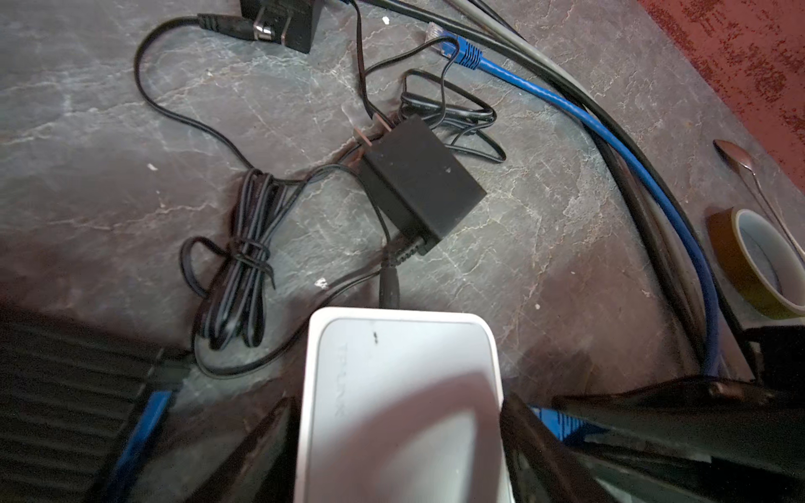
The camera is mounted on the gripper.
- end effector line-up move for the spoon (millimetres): right: 369 and up: 39
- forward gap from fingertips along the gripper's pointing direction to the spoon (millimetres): 255
